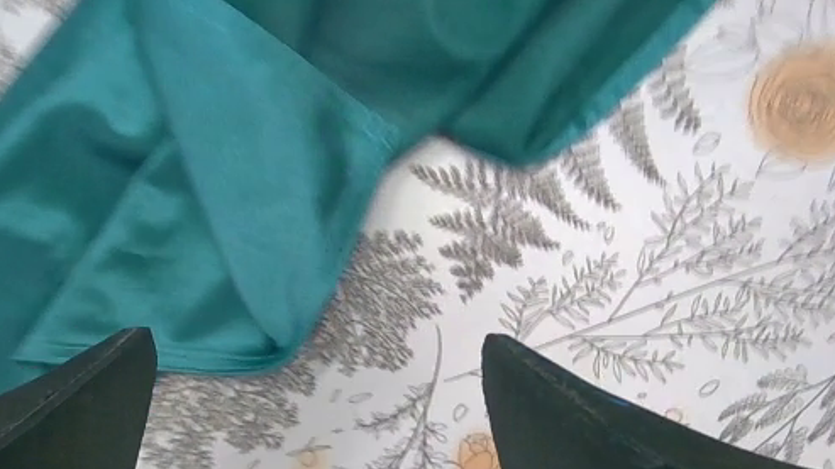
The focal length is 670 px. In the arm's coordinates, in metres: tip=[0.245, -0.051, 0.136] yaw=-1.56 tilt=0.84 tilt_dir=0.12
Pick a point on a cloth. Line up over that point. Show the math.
Cloth: at (171, 176)
Where the gripper would land: (352, 300)
Gap right in the image: about -0.067 m
Gap up in the image: about 0.046 m
Image right, in the arm's axes = (cos(yaw), sin(yaw)) = (cos(-1.56), sin(-1.56)) = (0.011, -1.000)
Image up, in the arm's axes = (-sin(yaw), cos(yaw)) = (1.000, 0.011)
Move = gap right * image right + gap up * image up = -0.067 * (0.011, -1.000) + 0.046 * (1.000, 0.011) = (0.045, 0.068) m
Goal = tip + move = (0.245, -0.051) + (0.045, 0.068) = (0.290, 0.017) m
Length of the move = sqrt(0.045^2 + 0.068^2) = 0.082 m
Lined up before moving (within 0.02 m)? 0.082 >= 0.02, so no
